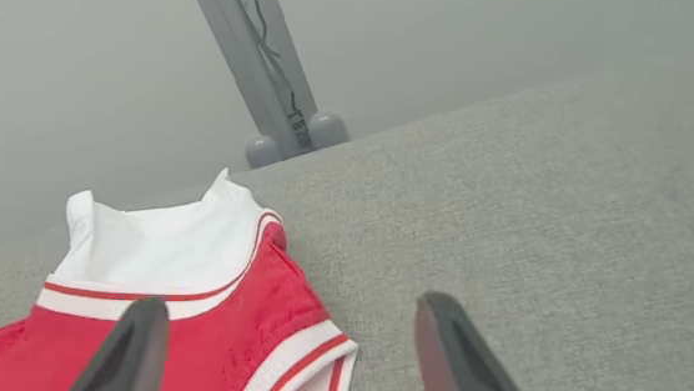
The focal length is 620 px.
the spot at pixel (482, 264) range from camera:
0.272m
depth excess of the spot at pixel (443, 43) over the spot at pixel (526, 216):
0.366m
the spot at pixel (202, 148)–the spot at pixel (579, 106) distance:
0.464m
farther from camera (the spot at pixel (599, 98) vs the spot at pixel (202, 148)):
The spot at pixel (202, 148)
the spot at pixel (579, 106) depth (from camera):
0.353m
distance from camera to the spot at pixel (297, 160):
0.394m
